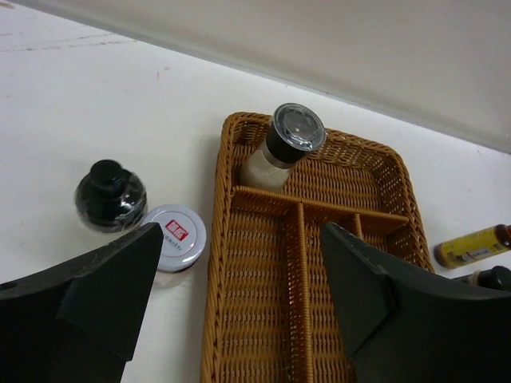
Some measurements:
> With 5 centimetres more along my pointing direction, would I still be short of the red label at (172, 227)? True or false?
true
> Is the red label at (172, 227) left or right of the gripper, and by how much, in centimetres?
6.6 centimetres to the left
